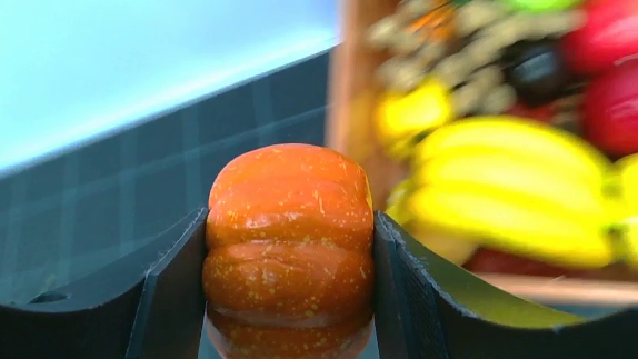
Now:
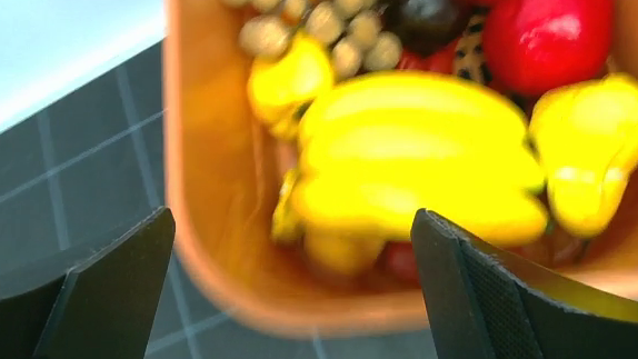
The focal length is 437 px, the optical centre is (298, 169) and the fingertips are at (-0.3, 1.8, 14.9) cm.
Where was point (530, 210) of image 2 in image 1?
[597, 242]
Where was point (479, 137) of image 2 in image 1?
[565, 178]
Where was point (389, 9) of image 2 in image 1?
[509, 67]
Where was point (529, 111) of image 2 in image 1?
[612, 166]
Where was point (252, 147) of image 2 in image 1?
[372, 158]
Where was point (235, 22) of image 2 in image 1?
[373, 62]
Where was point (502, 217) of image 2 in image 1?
[574, 244]
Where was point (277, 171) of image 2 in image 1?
[387, 181]
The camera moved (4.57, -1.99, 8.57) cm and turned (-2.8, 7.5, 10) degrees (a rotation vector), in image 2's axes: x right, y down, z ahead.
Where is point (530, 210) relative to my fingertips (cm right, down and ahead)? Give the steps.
In image 1: (597, 242)
Lens distortion: small
Corrected for the turn = (597, 242) rotated by (2.8, -7.5, -10) degrees = (524, 172)
Shift in y = 172 - 210 = -38 px
Pixels from centre = 172 - 169 = 3 px
Depth = (focal length · move down - pixels from centre · move ahead) / shift = (437 · (-1.99) - 3 · 8.57) / (-38) = (-869.63 - 25.71) / (-38) = -895.34 / (-38) = 23.6 cm
Right of the camera ≈ 12.7 cm
Down from the camera ≈ 2.2 cm
From the fingertips = (right, down, depth) - fingertips = (12.7, 2.2, 23.6) - (-0.3, 1.8, 14.9) = (13.0, 0.4, 8.7) cm
Between the fingers? no
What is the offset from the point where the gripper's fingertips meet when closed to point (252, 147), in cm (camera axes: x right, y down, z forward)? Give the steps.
In image 1: (372, 158)
Lens distortion: small
Corrected for the turn = (372, 158) rotated by (2.8, -7.5, -10) degrees = (310, 129)
Shift in x = 310 - 252 = 58 px
Pixels from centre = 310 - 298 = 12 px
Depth = (focal length · move right - pixels from centre · move ahead) / shift = (437 · 4.57 - 12 · 8.57) / 58 = (1997.09 - 102.84) / 58 = 1894.25 / 58 = 32.7 cm
Right of the camera = (x - centre x) · depth / focal length = (252 - 298) · 32.7 / 437 = -3.4 cm
Down from the camera = (y - centre y) · depth / focal length = (147 - 169) · 32.7 / 437 = -1.6 cm
From the fingertips = (right, down, depth) - fingertips = (-3.4, -1.6, 32.7) - (-0.3, 1.8, 14.9) = (-3.1, -3.4, 17.8) cm
Between the fingers? no
